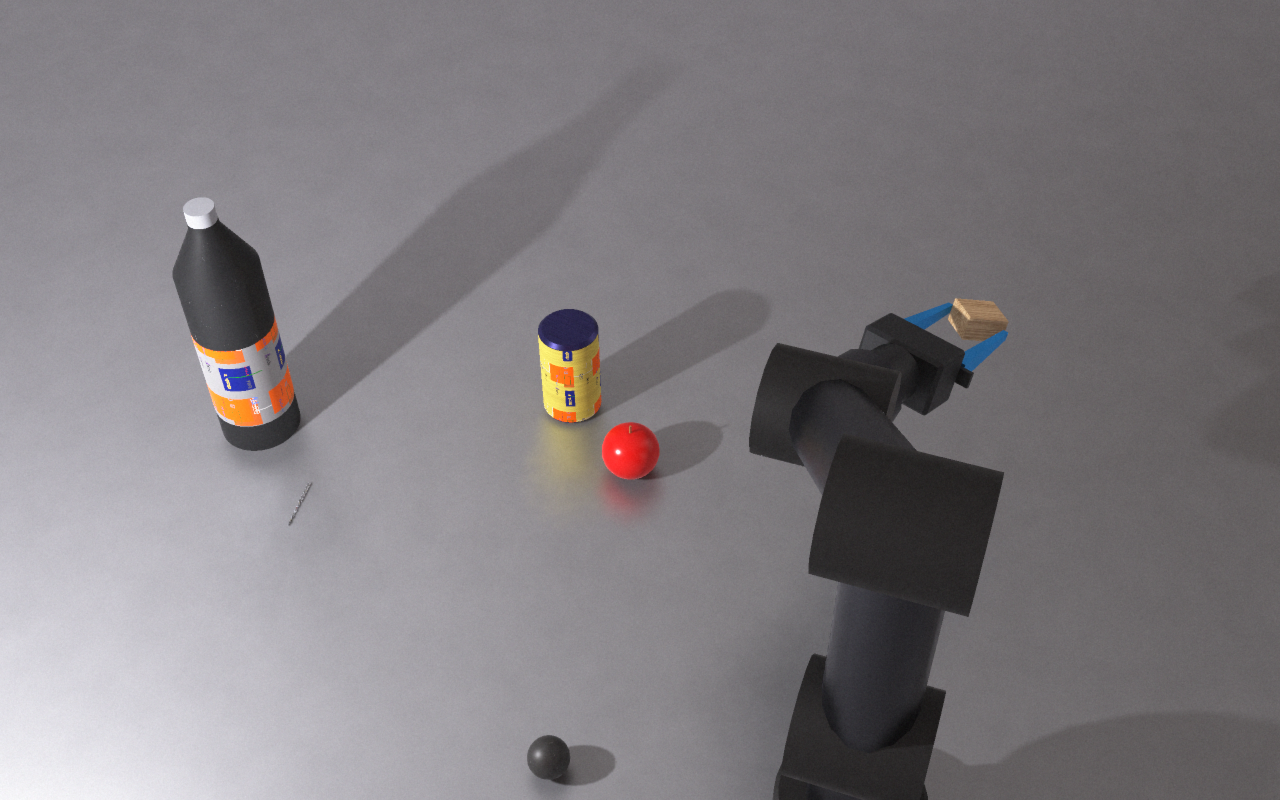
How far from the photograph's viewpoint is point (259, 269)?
58.04 inches

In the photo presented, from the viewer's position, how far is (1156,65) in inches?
83.42

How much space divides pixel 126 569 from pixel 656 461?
0.565 meters

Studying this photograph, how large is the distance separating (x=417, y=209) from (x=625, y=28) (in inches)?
20.12

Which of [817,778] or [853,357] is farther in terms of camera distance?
[853,357]

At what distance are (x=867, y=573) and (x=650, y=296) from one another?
0.850 m

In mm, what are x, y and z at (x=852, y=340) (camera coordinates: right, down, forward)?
(254, -71, 1725)

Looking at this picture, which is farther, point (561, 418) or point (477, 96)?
point (477, 96)

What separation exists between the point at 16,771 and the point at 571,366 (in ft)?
2.203

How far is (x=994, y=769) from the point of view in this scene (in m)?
1.331

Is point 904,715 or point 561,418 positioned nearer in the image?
point 904,715

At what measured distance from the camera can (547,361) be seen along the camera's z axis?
1.573m

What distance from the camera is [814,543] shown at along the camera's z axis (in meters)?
0.983

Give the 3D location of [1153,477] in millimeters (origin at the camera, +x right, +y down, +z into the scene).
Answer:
(560, 84, 1573)

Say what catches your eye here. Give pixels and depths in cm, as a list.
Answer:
- block [976, 319]: 149.2 cm
- can [570, 365]: 156.5 cm

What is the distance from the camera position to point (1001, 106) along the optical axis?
80.77 inches

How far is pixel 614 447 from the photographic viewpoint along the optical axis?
5.060ft

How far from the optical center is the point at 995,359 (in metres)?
1.700
